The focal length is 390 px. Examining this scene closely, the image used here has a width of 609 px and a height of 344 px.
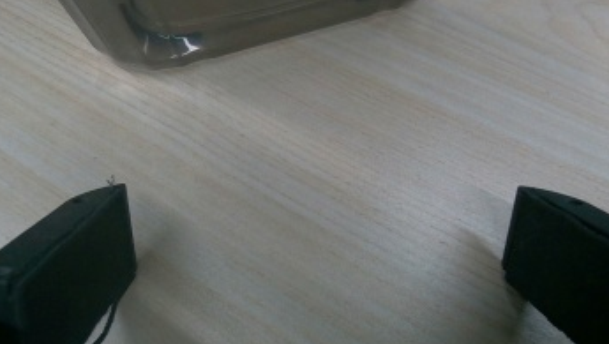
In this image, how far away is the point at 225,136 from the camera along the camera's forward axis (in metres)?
0.113

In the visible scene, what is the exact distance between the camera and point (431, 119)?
119 millimetres

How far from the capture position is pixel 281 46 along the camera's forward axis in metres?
0.130

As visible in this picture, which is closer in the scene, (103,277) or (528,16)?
(103,277)

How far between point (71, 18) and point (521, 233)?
0.153m

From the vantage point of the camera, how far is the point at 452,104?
0.122 meters

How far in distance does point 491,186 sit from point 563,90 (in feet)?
0.151

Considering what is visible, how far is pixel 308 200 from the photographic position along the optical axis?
10.5cm

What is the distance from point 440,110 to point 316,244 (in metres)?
0.058

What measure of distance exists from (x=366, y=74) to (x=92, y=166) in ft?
0.289

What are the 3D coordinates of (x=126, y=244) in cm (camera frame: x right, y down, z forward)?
(-3.8, 1.5, 7.9)

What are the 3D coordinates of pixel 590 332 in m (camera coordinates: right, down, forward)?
(0.047, 0.026, 0.065)

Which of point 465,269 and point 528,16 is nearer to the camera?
point 465,269

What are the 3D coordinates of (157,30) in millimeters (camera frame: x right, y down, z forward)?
(-48, -46, 122)

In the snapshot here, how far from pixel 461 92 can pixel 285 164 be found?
62mm

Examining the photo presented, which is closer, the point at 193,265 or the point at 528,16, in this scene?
the point at 193,265

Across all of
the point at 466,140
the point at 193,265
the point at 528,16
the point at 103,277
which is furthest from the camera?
the point at 528,16

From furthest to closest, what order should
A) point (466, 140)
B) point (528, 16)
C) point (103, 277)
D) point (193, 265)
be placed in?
point (528, 16)
point (466, 140)
point (193, 265)
point (103, 277)

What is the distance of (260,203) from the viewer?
0.104 metres

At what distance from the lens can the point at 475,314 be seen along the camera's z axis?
94 mm

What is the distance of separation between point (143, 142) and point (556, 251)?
0.339ft

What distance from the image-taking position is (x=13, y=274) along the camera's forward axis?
0.051 meters

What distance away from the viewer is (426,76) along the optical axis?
12.7 centimetres
